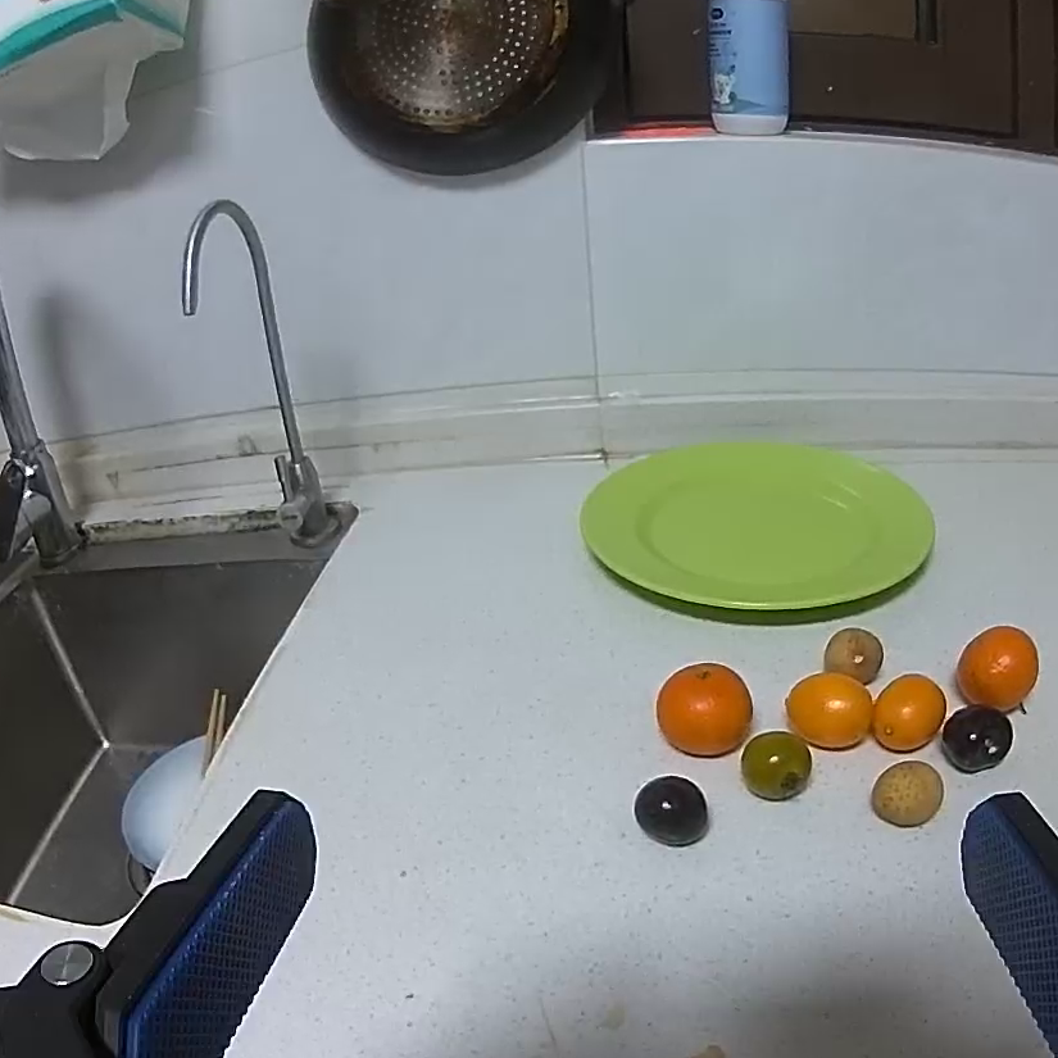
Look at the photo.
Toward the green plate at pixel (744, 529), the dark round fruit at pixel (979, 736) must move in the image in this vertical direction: up.
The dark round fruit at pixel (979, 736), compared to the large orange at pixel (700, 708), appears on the right side in the image.
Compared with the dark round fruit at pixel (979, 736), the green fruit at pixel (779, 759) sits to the left in the photo.
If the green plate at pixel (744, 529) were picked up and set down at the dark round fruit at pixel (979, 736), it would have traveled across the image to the right.
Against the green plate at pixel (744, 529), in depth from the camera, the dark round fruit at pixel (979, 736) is closer.
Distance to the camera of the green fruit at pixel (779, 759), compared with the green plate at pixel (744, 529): closer.
